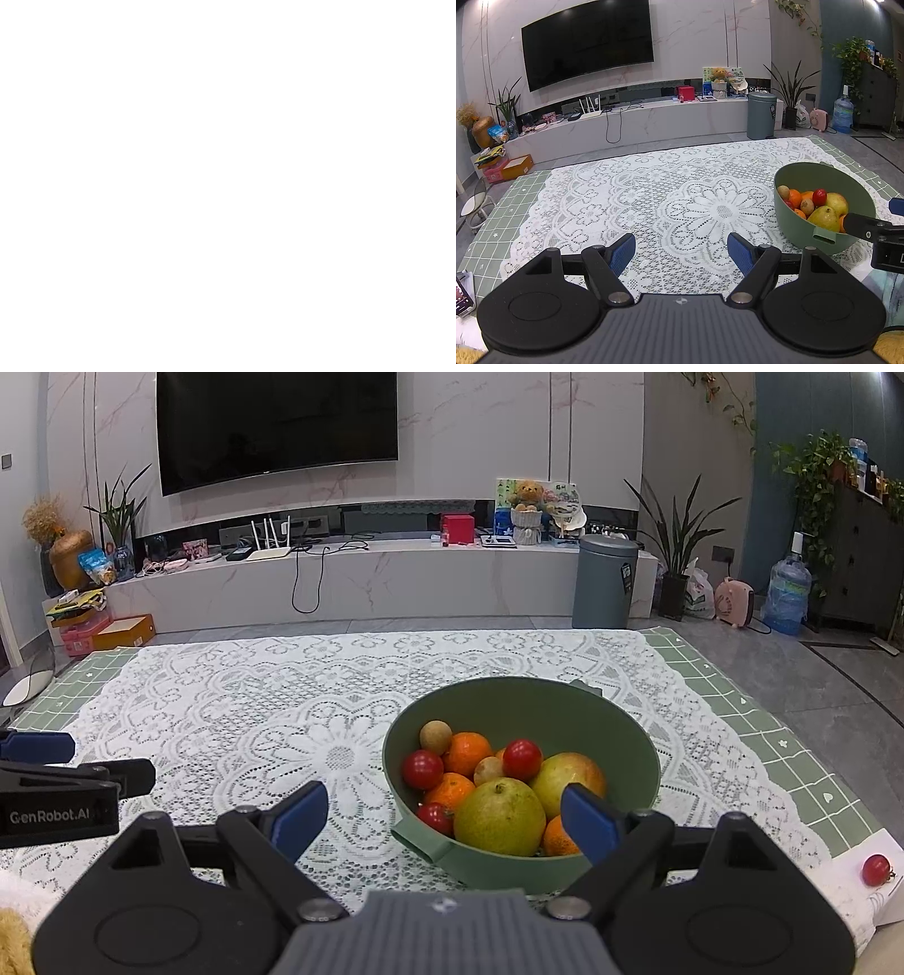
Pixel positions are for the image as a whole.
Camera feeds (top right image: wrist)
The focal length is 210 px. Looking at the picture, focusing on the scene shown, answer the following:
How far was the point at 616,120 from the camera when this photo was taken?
165.4 centimetres

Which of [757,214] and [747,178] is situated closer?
[757,214]

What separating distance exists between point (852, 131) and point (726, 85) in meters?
1.834

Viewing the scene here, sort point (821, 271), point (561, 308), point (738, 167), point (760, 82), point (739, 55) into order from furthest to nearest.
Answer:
1. point (760, 82)
2. point (739, 55)
3. point (738, 167)
4. point (821, 271)
5. point (561, 308)

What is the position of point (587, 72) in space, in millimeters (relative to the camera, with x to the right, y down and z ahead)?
(-826, -1015, 1519)

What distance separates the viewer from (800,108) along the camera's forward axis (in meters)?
1.890

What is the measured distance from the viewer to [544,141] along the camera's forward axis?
1.615m

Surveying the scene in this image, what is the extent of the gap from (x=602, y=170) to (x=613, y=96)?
1.511m

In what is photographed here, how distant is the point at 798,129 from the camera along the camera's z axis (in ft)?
6.396

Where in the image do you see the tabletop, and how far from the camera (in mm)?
[512, 196], 493 mm

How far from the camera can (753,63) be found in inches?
69.35

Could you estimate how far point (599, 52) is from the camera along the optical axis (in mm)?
1440

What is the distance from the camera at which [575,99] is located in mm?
1707

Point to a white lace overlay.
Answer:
(652,196)

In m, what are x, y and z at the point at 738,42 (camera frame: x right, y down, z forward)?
(0.557, -1.407, 1.631)

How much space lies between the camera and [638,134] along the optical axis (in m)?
1.752

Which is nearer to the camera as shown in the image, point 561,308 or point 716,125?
point 561,308

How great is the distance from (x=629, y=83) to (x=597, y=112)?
40.0cm

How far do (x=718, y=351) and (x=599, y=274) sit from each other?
0.054 metres
